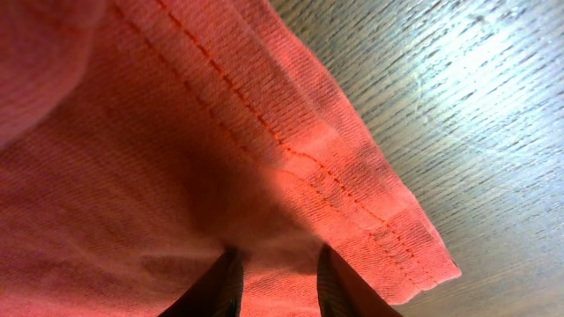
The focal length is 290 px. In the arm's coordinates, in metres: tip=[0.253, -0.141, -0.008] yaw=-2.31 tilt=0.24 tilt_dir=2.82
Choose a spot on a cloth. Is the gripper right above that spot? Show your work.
Cloth: pixel (189, 146)
Going straight down, the gripper lands at: (278, 261)
Offset right in the picture ~ -0.021 m
Offset up in the picture ~ 0.046 m
Picture right, in the arm's axes = (cos(yaw), sin(yaw)) = (cos(-2.31), sin(-2.31)) = (-0.674, -0.739)
Picture up, in the arm's axes = (-sin(yaw), cos(yaw)) = (0.739, -0.674)
Move = offset right * picture right + offset up * picture up = -0.021 * (-0.674, -0.739) + 0.046 * (0.739, -0.674) = (0.048, -0.015) m
New position = tip + move = (0.253, -0.141) + (0.048, -0.015) = (0.301, -0.156) m
Distance to move = sqrt(0.048**2 + (-0.015)**2) = 0.050 m
Lined up (within 0.02 m)? 0.050 >= 0.02, so no
